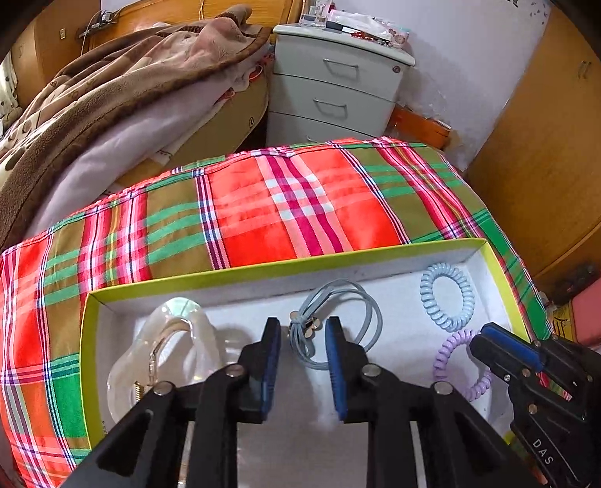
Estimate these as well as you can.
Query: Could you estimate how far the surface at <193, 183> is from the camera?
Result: 17.4 centimetres
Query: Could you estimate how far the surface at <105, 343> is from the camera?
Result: 9.3 centimetres
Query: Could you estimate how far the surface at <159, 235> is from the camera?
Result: 14.3 centimetres
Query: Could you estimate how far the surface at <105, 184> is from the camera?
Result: 27.9 centimetres
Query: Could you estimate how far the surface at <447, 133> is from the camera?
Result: 82.0 centimetres
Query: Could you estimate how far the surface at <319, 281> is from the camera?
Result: 13.5 centimetres
